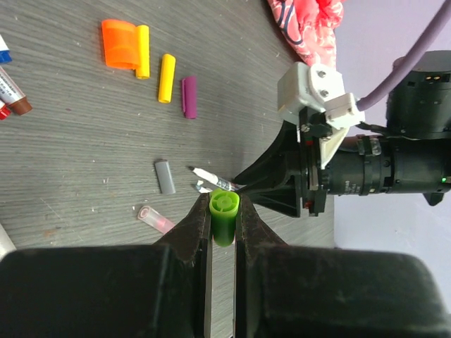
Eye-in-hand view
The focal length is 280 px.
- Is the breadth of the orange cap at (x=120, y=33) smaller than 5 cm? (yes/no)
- Yes.
